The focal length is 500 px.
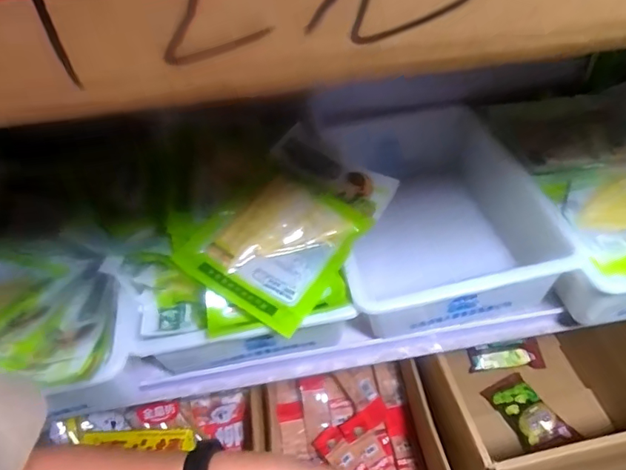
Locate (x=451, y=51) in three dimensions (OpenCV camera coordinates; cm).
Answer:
(3.8, -5.0, 13.6)

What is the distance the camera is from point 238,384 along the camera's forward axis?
25.61 inches

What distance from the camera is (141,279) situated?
582 mm

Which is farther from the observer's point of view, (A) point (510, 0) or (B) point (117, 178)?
(B) point (117, 178)

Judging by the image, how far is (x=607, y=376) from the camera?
0.96 meters

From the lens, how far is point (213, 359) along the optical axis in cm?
61.6

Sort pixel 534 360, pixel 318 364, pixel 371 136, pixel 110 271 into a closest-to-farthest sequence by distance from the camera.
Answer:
pixel 110 271 < pixel 318 364 < pixel 371 136 < pixel 534 360

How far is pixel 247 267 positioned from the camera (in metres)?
0.58

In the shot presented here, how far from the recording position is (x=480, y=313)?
635mm

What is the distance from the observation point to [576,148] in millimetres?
773

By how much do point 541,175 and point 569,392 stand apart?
1.672ft

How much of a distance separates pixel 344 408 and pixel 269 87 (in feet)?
2.89

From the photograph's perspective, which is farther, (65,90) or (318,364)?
(318,364)

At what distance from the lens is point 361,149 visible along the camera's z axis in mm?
815

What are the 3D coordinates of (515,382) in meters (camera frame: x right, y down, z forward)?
(0.402, 0.291, 0.989)

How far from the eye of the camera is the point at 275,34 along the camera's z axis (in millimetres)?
126

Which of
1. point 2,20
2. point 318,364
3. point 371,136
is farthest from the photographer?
point 371,136

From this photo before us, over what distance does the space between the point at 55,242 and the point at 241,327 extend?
270mm

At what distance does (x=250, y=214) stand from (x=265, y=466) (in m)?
0.29

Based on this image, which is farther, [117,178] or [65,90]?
[117,178]

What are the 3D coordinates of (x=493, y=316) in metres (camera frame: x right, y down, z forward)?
(0.232, 0.104, 0.644)

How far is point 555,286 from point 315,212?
0.31 m

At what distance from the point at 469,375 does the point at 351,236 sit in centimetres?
55.6
